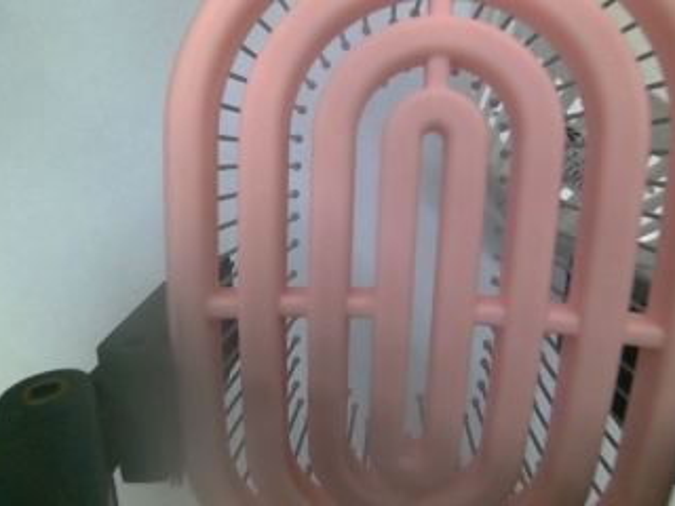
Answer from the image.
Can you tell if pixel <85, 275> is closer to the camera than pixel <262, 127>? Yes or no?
No.
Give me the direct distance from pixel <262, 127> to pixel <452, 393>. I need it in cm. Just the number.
4.6
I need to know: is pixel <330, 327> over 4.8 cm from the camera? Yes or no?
Yes.
